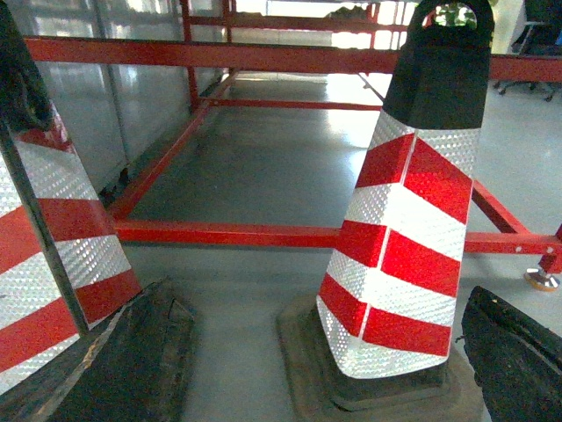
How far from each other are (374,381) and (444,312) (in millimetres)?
175

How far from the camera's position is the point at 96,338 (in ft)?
0.239

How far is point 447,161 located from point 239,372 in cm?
54.7

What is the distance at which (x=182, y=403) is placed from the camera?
639mm

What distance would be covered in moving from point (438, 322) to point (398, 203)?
23.7 cm

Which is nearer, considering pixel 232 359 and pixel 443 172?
pixel 443 172

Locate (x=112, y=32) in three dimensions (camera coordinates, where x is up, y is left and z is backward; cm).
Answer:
(60.0, 56.3, -112.8)

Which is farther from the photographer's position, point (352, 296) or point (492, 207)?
point (492, 207)

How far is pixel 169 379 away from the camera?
0.627m

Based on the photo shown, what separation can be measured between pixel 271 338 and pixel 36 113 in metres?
0.595

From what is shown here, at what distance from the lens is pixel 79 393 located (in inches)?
2.48

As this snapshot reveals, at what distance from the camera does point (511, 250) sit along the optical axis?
2.918 ft

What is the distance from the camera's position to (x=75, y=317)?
0.425 metres

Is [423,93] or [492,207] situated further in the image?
[492,207]

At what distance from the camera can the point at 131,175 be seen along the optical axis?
135.7 centimetres

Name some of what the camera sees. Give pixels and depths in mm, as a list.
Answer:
- red-and-white striped cone [399, 238]: 495 mm

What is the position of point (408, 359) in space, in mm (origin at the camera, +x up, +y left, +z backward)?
(-234, -201, -595)

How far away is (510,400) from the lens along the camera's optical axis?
0.081 metres
